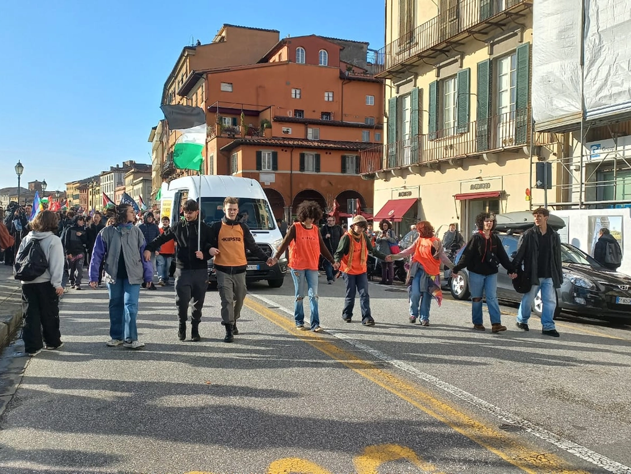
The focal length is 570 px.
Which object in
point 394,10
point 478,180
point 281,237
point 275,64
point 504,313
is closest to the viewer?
point 504,313

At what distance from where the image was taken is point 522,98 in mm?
17694

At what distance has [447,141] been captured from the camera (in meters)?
21.5

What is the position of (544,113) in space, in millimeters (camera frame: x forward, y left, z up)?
(16348, -6641, 3570)

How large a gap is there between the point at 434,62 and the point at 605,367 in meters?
18.2

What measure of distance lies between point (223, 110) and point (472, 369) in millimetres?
43373

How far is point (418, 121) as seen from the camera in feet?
76.3

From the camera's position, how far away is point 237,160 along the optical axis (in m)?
42.0

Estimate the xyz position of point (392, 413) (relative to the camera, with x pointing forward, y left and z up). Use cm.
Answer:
(450, -61, -140)

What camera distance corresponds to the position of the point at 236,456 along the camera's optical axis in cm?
370

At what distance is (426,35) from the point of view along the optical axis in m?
22.6

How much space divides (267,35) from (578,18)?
43.3 metres

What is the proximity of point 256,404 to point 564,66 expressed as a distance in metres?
14.9

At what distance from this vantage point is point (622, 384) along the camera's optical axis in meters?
5.46

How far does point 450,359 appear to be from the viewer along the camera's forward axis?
6297 millimetres

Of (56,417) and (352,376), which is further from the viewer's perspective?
(352,376)

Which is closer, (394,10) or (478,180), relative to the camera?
(478,180)

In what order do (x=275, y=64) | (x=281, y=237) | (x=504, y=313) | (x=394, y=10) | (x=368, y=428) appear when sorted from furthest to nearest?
(x=275, y=64), (x=394, y=10), (x=281, y=237), (x=504, y=313), (x=368, y=428)

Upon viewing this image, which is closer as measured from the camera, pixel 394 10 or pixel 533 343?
pixel 533 343

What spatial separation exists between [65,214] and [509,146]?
14.9 m

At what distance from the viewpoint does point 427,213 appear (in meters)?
22.7

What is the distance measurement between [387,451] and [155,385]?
2467 mm

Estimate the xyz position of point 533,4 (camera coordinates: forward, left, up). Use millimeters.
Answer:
(16834, -6505, 6919)
